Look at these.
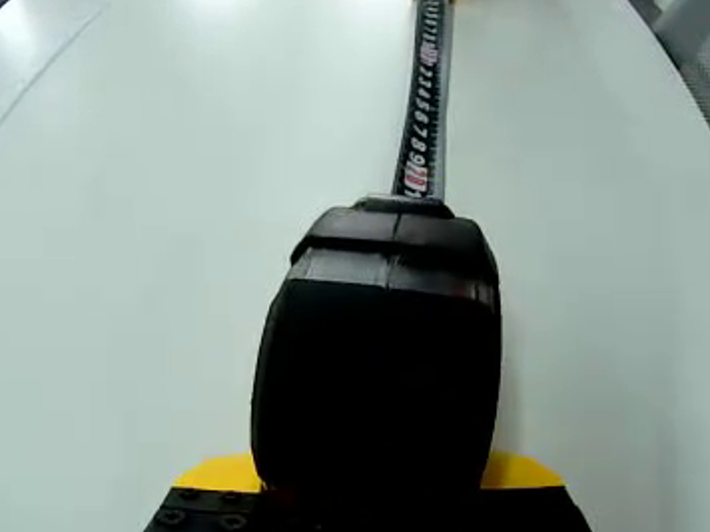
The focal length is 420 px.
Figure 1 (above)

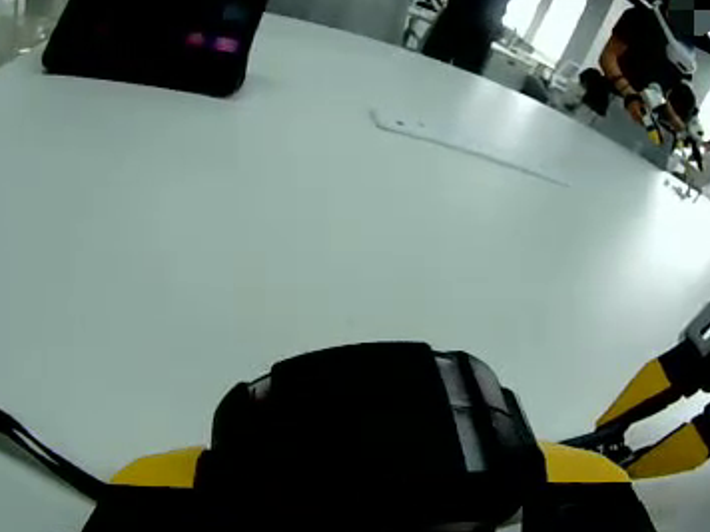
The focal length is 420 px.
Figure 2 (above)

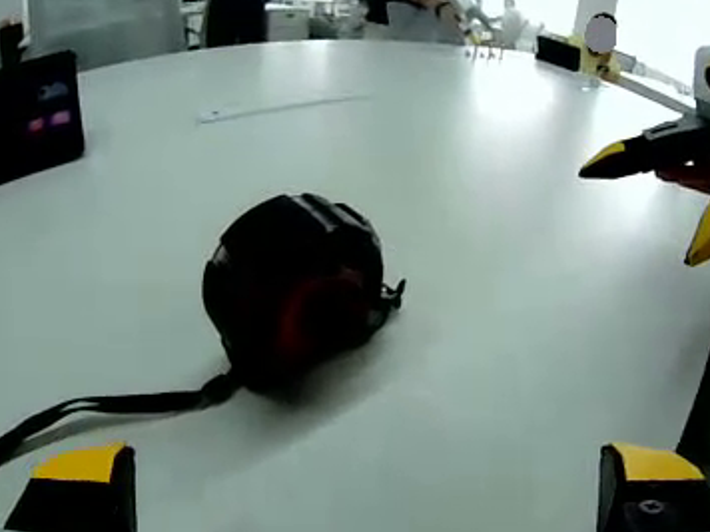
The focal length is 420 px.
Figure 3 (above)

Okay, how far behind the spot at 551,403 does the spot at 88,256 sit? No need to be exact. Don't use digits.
Seven centimetres

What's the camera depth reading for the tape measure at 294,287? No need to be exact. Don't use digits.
Seventeen centimetres

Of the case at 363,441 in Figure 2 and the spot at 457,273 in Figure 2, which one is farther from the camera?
The spot at 457,273 in Figure 2

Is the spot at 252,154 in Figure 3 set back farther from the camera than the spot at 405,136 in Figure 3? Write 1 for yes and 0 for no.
0

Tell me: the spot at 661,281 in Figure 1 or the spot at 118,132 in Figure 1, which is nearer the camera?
The spot at 661,281 in Figure 1

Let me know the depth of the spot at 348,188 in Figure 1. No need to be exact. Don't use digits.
Nineteen centimetres

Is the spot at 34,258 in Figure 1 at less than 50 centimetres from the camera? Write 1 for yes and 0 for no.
1

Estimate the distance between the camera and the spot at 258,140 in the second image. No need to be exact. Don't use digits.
Thirty-four centimetres

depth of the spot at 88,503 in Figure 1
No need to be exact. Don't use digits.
Thirteen centimetres

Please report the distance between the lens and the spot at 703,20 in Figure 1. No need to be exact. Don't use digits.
Twenty-one centimetres

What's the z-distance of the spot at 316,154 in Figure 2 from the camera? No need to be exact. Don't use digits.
Thirty-five centimetres

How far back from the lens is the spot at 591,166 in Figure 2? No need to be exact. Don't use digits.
Seventy-one centimetres

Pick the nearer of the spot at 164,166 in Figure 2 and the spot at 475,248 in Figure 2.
The spot at 164,166 in Figure 2

